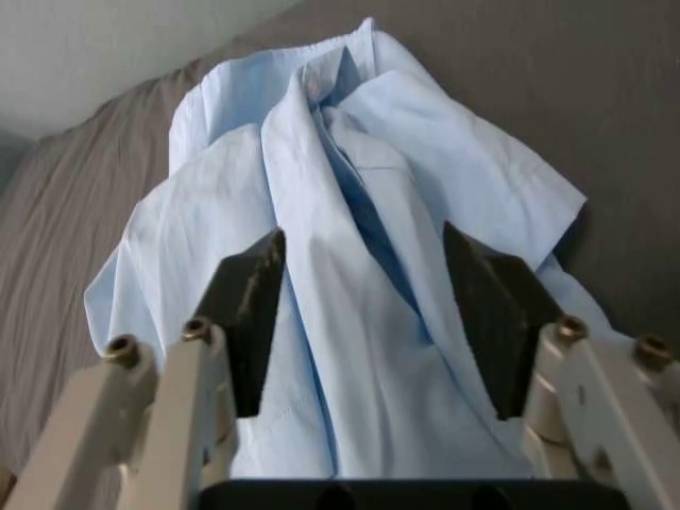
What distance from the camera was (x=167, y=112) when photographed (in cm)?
57.1

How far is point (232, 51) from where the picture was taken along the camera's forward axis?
538mm

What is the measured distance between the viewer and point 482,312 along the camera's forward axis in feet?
0.363

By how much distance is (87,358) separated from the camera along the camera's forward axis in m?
0.467

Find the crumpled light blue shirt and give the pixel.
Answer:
(361, 158)
